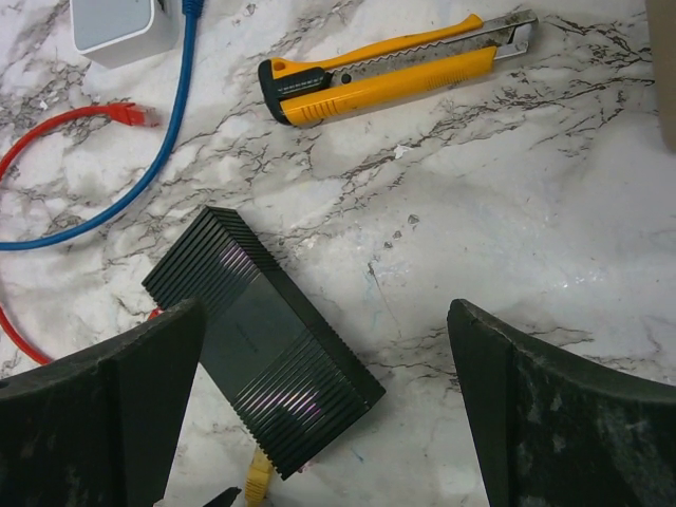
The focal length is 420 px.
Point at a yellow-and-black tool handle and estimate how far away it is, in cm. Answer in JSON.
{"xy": [299, 95], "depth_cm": 22.4}
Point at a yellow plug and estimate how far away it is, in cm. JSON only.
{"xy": [259, 475], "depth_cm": 23.9}
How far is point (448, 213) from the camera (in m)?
0.21
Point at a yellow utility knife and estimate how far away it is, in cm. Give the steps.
Location: (393, 69)
Endpoints: (265, 96), (529, 38)
Apparent span = √((529 − 265)² + (96 − 38)²) = 270 px
Real span ≈ 13.6 cm
Depth = focal length × real span ÷ apparent span = 420 × 13.6 ÷ 270 = 21.2 cm
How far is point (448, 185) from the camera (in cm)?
21.4
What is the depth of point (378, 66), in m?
0.21
